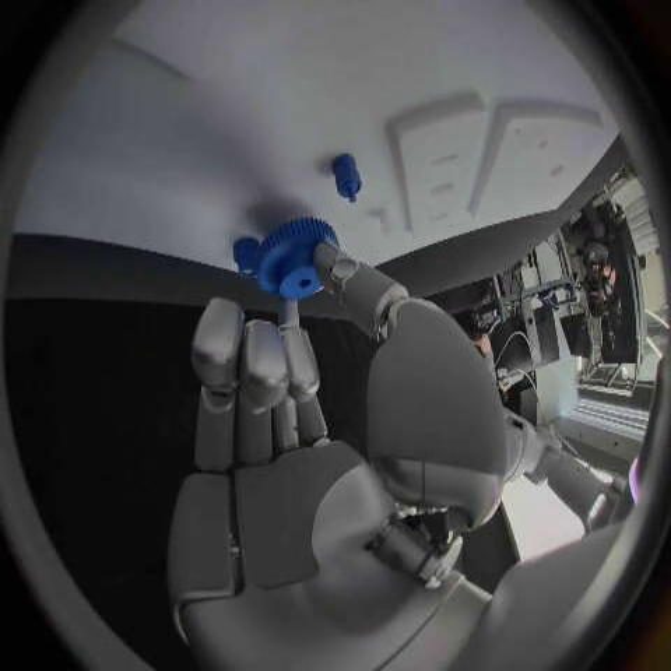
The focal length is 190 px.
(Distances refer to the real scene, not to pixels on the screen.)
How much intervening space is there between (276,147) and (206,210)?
5.3cm

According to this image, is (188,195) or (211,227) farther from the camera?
(211,227)

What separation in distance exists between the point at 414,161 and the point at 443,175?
0.029 metres

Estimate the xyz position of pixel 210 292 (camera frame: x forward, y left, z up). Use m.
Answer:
(0.197, 0.142, 0.040)

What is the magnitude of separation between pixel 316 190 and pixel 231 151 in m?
0.055

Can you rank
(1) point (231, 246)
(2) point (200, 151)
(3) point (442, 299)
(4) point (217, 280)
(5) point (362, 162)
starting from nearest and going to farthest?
(2) point (200, 151), (5) point (362, 162), (1) point (231, 246), (4) point (217, 280), (3) point (442, 299)

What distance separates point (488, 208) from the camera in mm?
133

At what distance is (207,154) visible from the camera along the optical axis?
0.197 feet

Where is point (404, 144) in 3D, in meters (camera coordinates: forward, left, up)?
(0.072, -0.038, 0.076)

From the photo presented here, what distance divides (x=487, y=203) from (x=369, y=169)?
0.423 ft

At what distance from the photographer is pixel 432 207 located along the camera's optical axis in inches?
5.01

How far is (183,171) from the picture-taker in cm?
6.1

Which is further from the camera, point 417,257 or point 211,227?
point 417,257

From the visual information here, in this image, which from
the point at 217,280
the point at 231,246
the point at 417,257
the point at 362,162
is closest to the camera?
the point at 362,162

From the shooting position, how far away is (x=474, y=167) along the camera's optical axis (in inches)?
3.34

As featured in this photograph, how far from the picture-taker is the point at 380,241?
0.597ft

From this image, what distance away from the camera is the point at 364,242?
0.588 feet

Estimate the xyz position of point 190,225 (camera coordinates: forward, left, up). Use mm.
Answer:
(94, 89, 56)

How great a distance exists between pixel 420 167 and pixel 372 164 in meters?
0.028

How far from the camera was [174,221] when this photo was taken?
0.276ft

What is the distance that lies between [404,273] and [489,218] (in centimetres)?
16.4

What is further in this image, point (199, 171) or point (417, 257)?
point (417, 257)

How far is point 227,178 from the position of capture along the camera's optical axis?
3.01 inches
